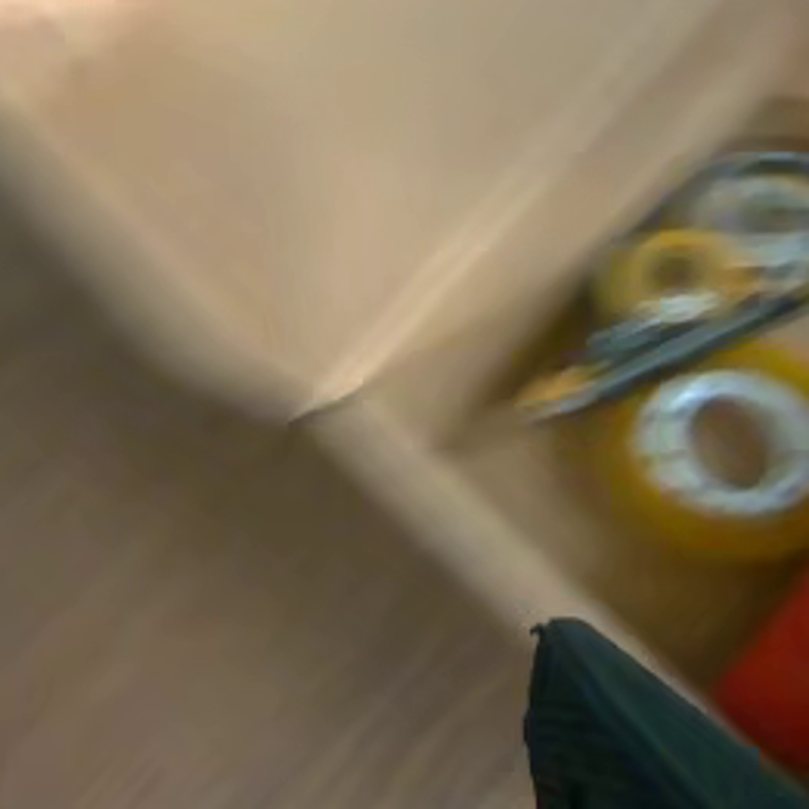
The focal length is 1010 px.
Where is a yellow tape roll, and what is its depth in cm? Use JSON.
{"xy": [729, 447], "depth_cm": 24.8}
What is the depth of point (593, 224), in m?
0.24
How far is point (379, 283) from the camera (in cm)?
19.5
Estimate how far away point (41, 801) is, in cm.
29.8
